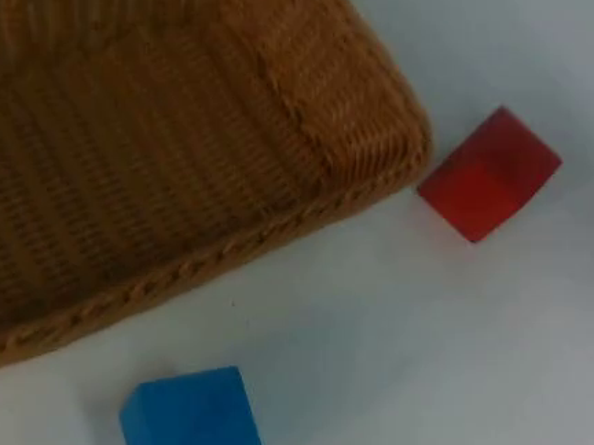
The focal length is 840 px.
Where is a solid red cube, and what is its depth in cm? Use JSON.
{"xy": [491, 176], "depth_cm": 46.9}
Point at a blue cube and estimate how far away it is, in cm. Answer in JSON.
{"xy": [189, 425], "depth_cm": 37.0}
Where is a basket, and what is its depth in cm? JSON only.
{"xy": [36, 169], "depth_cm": 44.1}
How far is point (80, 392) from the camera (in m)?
0.41
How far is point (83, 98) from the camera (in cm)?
46.3
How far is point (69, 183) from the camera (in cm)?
44.3
